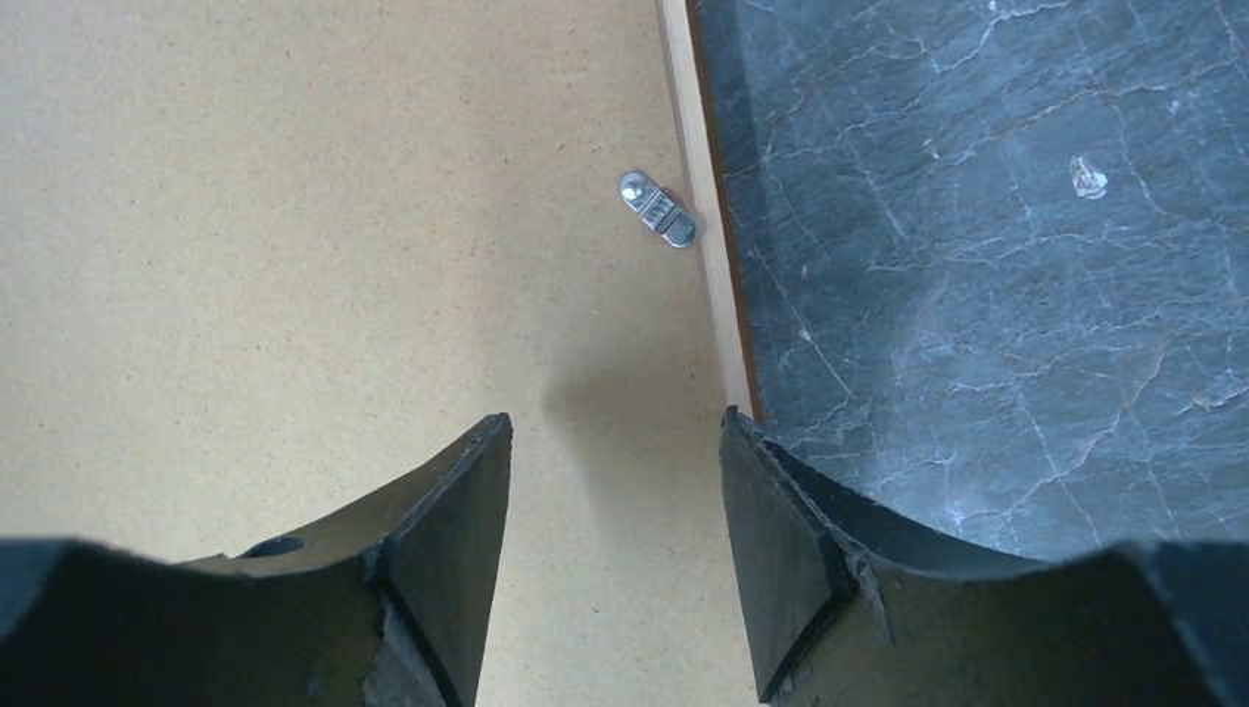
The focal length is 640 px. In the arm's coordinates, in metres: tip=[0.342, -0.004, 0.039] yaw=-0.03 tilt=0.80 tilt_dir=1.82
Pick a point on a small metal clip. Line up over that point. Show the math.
Small metal clip: at (653, 205)
Spot straight below the gripper: (642, 403)
Gap right in the image ≈ 0.002 m
Gap up in the image ≈ 0.053 m
Image right, in the arm's axes = (cos(yaw), sin(yaw)) = (cos(-0.03), sin(-0.03)) = (1.000, -0.030)
Image up, in the arm's axes = (-sin(yaw), cos(yaw)) = (0.030, 1.000)
Move = gap right × image right + gap up × image up = 0.002 × (1.000, -0.030) + 0.053 × (0.030, 1.000) = (0.004, 0.053) m
Goal = tip + move = (0.342, -0.004) + (0.004, 0.053) = (0.346, 0.049) m
Distance to move = √(0.004² + 0.053²) = 0.053 m
Lined up before the move (within 0.02 m)? 0.053 ≥ 0.02, so no
